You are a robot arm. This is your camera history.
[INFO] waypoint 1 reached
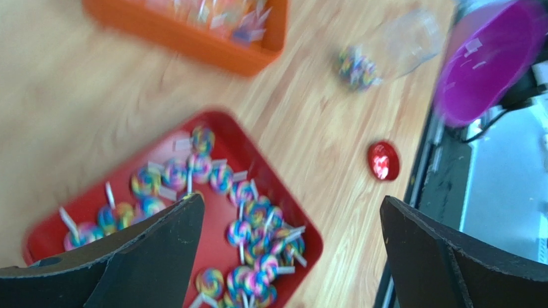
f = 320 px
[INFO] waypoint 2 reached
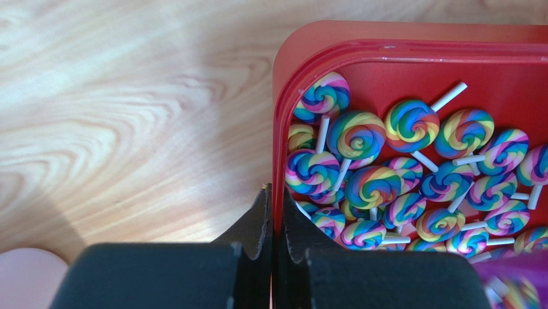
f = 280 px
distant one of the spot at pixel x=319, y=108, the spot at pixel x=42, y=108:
spot at pixel x=42, y=108
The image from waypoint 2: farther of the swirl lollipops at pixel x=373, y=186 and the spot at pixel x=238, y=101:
spot at pixel x=238, y=101
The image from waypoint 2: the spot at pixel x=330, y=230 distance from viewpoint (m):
0.15
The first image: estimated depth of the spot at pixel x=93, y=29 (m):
0.30
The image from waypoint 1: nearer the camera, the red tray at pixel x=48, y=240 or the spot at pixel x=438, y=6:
red tray at pixel x=48, y=240
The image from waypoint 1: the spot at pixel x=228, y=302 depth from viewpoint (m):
0.31
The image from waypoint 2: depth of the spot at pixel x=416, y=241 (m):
0.17
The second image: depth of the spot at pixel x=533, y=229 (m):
0.17
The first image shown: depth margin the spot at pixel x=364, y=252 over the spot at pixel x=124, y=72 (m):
0.12
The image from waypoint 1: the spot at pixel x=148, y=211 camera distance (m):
0.29
